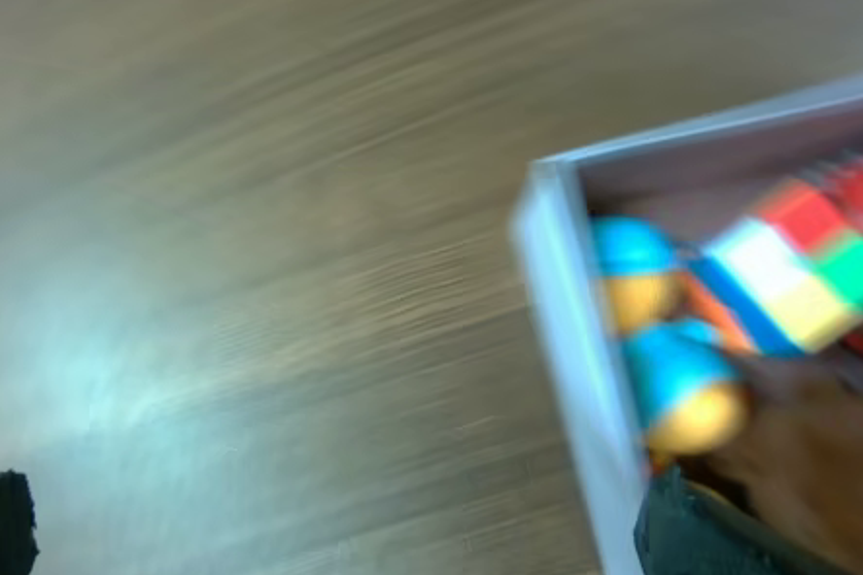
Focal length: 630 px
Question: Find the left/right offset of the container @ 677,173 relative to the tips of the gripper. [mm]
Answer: 145 millimetres right.

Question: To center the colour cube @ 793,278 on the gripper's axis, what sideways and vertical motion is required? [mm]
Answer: 177 millimetres right, then 34 millimetres down.

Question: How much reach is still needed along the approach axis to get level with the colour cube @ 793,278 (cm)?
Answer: 14.7 centimetres.

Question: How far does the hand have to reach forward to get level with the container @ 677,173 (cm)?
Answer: 19.0 centimetres.

